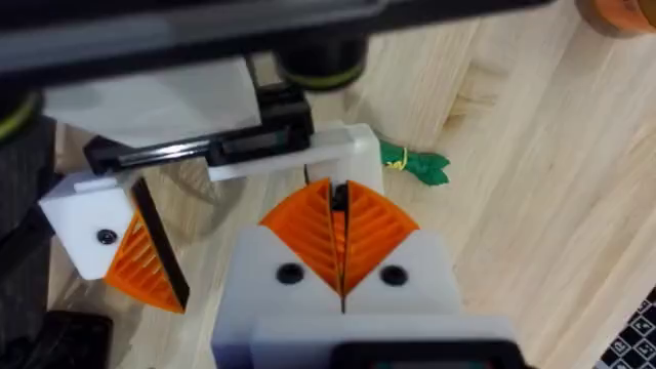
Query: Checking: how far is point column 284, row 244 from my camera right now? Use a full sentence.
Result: Looking through the camera, point column 284, row 244 is about 15.5 cm away.
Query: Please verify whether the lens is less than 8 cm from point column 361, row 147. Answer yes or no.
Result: no
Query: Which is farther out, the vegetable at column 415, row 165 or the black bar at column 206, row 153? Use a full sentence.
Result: Between the black bar at column 206, row 153 and the vegetable at column 415, row 165, the one that lies farther from the camera is the vegetable.
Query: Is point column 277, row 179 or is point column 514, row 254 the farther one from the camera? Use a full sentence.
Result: Comparing point column 277, row 179 with point column 514, row 254, the object at greater depth is point column 514, row 254.
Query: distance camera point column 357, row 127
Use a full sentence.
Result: The estimated depth of point column 357, row 127 from the camera is 20.1 cm.
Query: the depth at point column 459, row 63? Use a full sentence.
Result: From the viewpoint of this photo, point column 459, row 63 is 37.1 cm away.
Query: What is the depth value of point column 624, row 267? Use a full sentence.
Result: Point column 624, row 267 appears at a camera distance of 51.5 cm.
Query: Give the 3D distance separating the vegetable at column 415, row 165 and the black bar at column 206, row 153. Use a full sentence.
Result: A string stretched from the vegetable at column 415, row 165 to the black bar at column 206, row 153 would measure 26.0 cm.
